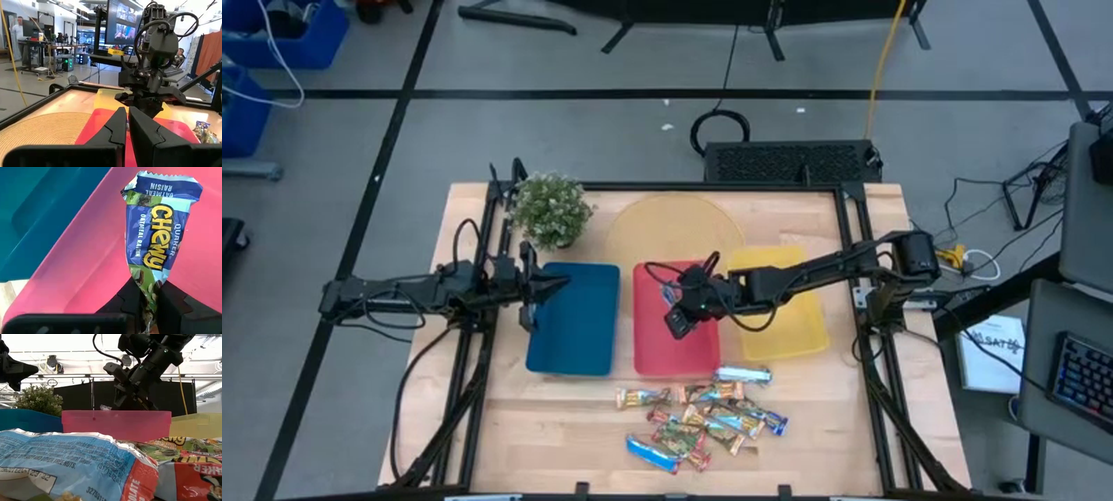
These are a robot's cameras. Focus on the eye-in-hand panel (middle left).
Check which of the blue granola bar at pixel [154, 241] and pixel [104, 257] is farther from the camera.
pixel [104, 257]

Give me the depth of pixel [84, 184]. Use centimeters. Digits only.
17.5

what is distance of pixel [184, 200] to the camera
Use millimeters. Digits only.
71

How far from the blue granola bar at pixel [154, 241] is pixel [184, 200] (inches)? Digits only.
0.9

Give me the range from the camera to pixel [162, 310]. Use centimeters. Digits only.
7.6

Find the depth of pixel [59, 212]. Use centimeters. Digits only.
18.5

